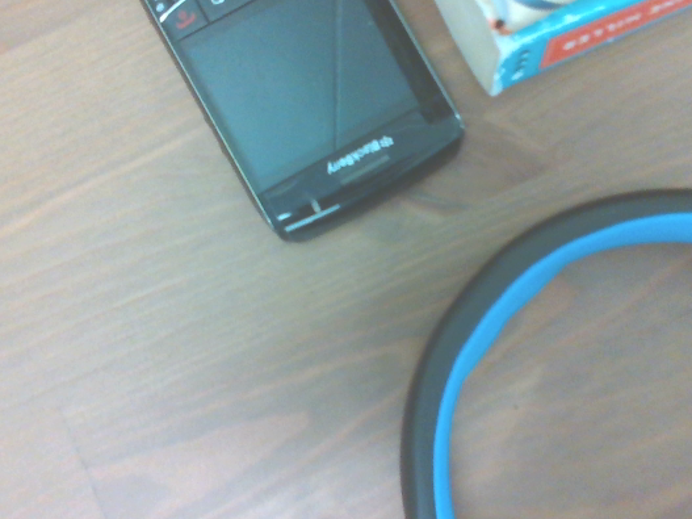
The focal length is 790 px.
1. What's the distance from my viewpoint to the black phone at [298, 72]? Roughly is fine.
206 millimeters.
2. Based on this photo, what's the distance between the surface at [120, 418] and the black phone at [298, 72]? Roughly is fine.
102 millimeters.
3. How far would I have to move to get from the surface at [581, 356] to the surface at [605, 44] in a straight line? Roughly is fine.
86 millimeters.
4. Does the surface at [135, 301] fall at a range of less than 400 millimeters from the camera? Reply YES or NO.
YES.
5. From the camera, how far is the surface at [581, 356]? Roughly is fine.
215 millimeters.
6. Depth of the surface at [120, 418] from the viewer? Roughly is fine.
210 millimeters.
